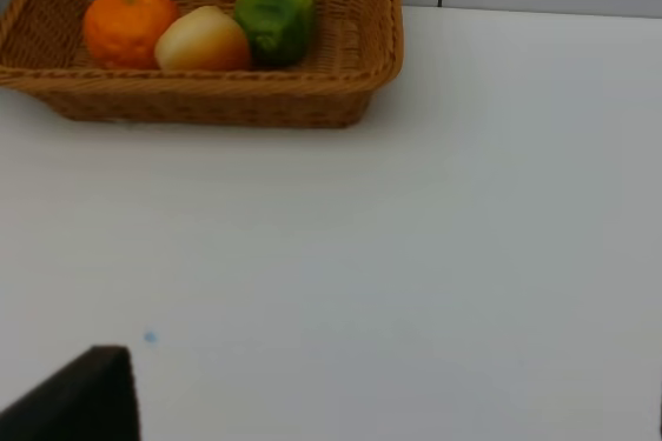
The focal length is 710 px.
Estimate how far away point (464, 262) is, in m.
0.473
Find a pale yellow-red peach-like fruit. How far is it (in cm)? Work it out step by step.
Position in the image: (203, 39)
Edge pixels: (158, 41), (245, 37)
Size in the image = sqrt((245 - 158)**2 + (41 - 37)**2) = 87 px
Real size ~ 6.4 cm
Distance = focal length * real size / size in the image = 710 * 6.4 / 87 = 52.2 cm
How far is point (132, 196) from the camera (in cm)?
50.4
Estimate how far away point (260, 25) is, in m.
0.561
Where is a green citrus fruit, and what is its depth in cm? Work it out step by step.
Position in the image: (277, 15)
Edge pixels: (234, 19), (315, 19)
Size in the image = 315 - 234 = 81 px
Real size ~ 6.5 cm
Distance = focal length * real size / size in the image = 710 * 6.5 / 81 = 57.0 cm
